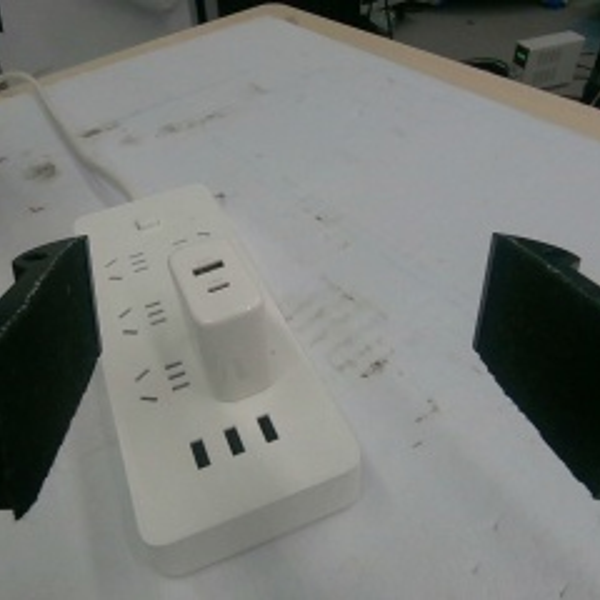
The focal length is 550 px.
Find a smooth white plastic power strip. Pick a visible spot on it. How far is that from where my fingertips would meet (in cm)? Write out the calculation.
Where the fingertips would meet: pixel (287, 331), depth ≈ 11.2 cm
Smooth white plastic power strip: pixel (238, 448), depth ≈ 20.9 cm
Ahead = object depth - fingertip depth = 20.9 - 11.2 = 9.7 cm
Right of the fingertips ≈ -1.1 cm
Down from the fingertips ≈ 5.1 cm
Distance = √(ahead² + right² + down²) = √(9.7² + (-1.1)² + 5.1²) = 11.0 cm
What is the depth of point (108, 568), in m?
0.212
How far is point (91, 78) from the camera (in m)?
0.577
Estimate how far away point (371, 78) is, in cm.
50.2
